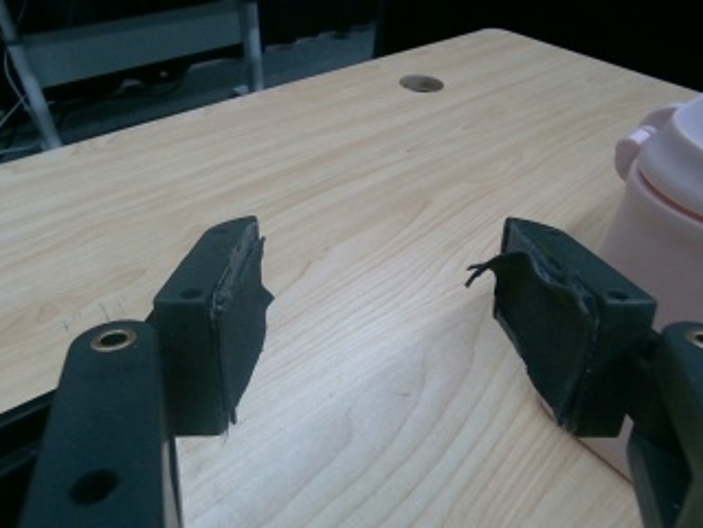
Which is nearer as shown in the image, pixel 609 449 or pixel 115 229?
pixel 609 449

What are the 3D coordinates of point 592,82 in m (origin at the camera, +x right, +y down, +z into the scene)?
(0.283, -0.214, 0.562)

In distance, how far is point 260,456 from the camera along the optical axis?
0.210 metres

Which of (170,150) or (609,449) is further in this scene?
(170,150)

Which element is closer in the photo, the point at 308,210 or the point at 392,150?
the point at 308,210

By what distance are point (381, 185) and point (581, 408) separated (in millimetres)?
306

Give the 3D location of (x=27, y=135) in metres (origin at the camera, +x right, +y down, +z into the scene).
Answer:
(-1.117, -0.443, 1.604)

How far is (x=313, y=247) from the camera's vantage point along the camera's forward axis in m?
0.317

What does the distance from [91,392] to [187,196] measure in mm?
312

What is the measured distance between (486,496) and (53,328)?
23.5cm

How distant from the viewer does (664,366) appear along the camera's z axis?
0.069m

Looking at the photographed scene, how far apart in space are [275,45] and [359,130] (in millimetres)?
2082

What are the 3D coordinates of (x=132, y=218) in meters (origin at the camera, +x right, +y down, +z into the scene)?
(-0.153, -0.032, 0.329)

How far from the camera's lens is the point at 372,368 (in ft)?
0.815

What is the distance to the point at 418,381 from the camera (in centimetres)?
24.4

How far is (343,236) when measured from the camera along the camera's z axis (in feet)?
1.071

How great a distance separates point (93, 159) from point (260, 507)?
1.039 feet

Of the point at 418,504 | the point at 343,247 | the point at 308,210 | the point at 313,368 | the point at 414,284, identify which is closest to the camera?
the point at 418,504

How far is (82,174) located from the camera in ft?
1.201

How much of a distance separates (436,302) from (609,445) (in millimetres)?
114

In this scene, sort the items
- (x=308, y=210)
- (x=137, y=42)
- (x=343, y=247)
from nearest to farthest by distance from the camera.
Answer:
1. (x=343, y=247)
2. (x=308, y=210)
3. (x=137, y=42)

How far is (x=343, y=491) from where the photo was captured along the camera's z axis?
0.201 metres

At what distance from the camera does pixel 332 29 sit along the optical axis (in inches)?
95.45
